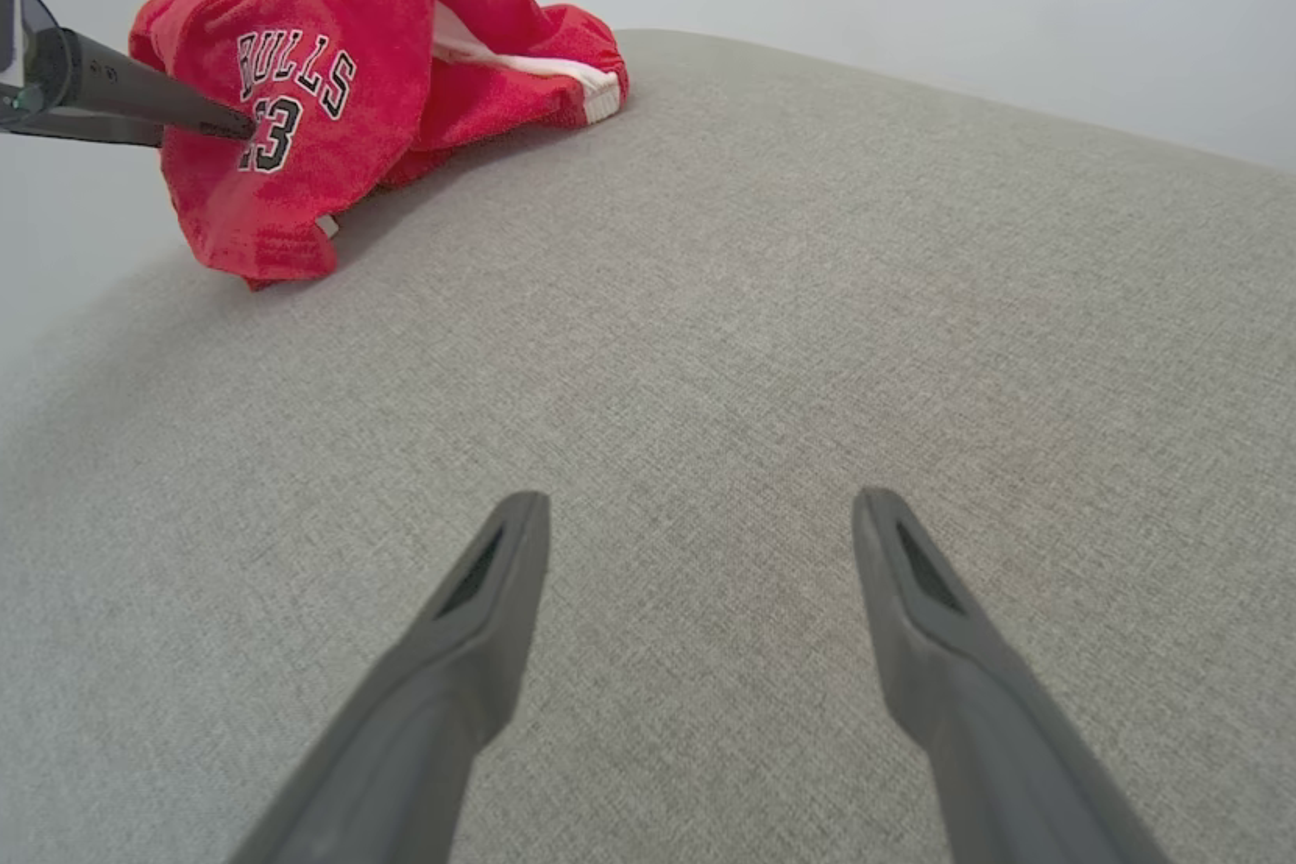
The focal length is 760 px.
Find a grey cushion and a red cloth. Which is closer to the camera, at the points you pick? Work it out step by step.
Grey cushion: at (1292, 435), depth ≈ 17.9 cm
Red cloth: at (362, 108), depth ≈ 30.5 cm
Compare the depths: 17.9 < 30.5
Closer: grey cushion
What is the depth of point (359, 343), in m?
0.273
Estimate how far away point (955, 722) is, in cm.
7.6
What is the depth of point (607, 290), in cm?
26.1
